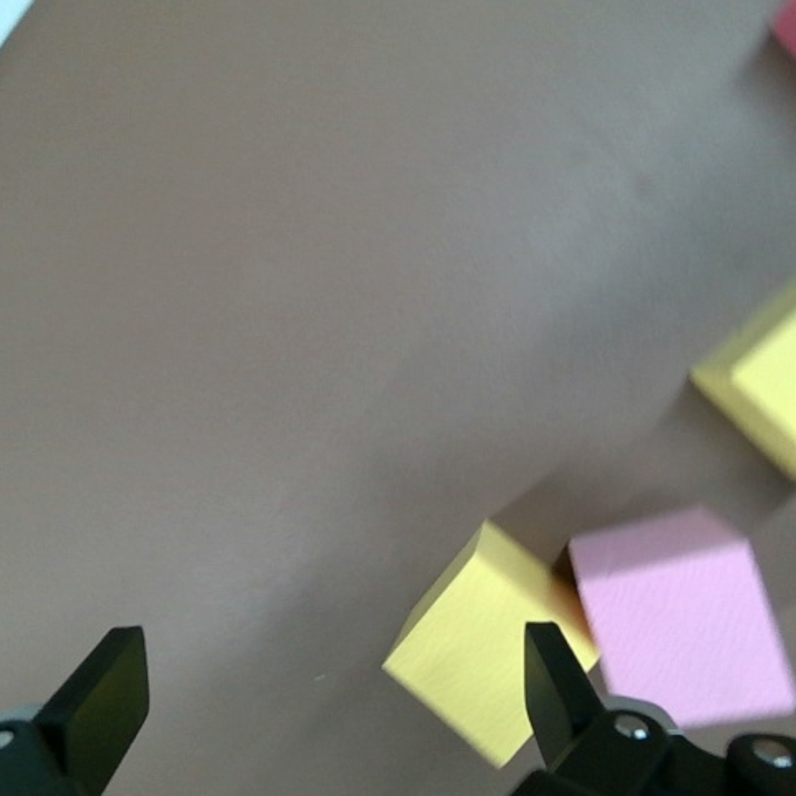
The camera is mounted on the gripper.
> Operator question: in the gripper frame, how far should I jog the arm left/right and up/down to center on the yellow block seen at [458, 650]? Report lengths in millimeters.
It's 43 millimeters to the right and 48 millimeters down in the gripper's frame.
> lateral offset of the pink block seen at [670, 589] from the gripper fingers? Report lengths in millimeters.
That's 117 millimeters to the right.
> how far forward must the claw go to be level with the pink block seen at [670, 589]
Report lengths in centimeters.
That'd be 6.4 centimeters.
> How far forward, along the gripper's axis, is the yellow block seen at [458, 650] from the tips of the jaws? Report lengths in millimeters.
I'd say 81 millimeters.
